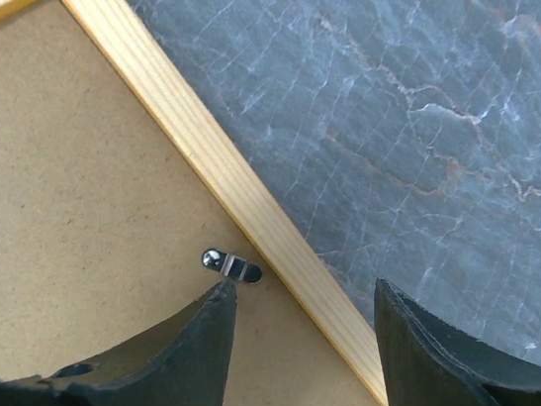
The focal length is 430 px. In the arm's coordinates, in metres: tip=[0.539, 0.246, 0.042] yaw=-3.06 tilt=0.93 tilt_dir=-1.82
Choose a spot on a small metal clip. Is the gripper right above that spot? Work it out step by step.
Small metal clip: at (231, 266)
Spot straight below the gripper: (292, 284)
Offset right in the image ≈ -0.022 m
Offset up in the image ≈ 0.007 m
Image right, in the arm's axes = (cos(yaw), sin(yaw)) = (cos(-3.06), sin(-3.06)) = (-0.997, -0.082)
Image up, in the arm's axes = (-sin(yaw), cos(yaw)) = (0.082, -0.997)
Move = offset right × image right + offset up × image up = -0.022 × (-0.997, -0.082) + 0.007 × (0.082, -0.997) = (0.023, -0.005) m
Target = tip + move = (0.539, 0.246) + (0.023, -0.005) = (0.562, 0.241) m
Length of the move = √(0.023² + (-0.005)²) = 0.024 m
Lined up (within 0.02 m)? 0.024 ≥ 0.02, so no
